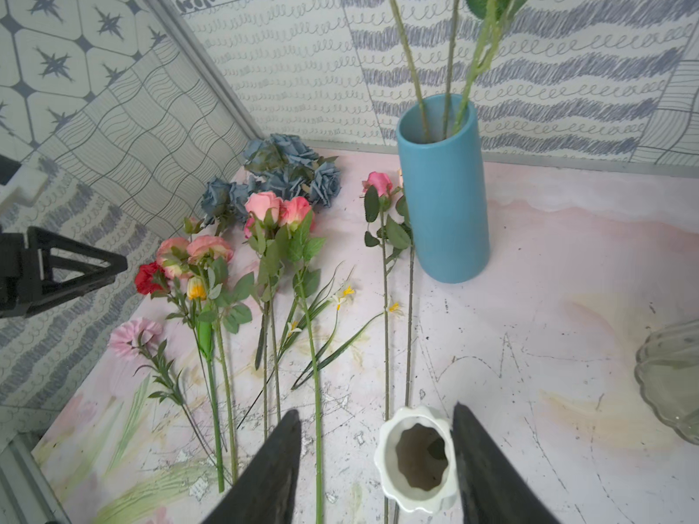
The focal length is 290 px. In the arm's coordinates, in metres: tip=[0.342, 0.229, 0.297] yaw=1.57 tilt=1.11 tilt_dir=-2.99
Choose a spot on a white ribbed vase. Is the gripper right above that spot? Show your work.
White ribbed vase: at (415, 457)
Spot straight below the gripper: (427, 454)
Error right in the image: about -0.008 m
Error up in the image: about -0.002 m
Image right, in the arm's axes = (cos(yaw), sin(yaw)) = (cos(1.57), sin(1.57)) = (0.001, 1.000)
Image up, in the arm's axes = (-sin(yaw), cos(yaw)) = (-1.000, 0.001)
Move = error right * image right + error up * image up = -0.008 * (0.001, 1.000) + (-0.002) * (-1.000, 0.001) = (0.002, -0.008) m
Target = tip + move = (0.342, 0.229) + (0.002, -0.008) = (0.344, 0.221) m
Distance to move = sqrt(0.002^2 + (-0.008)^2) = 0.008 m
Lined up (within 0.02 m)? 0.008 < 0.02, so yes
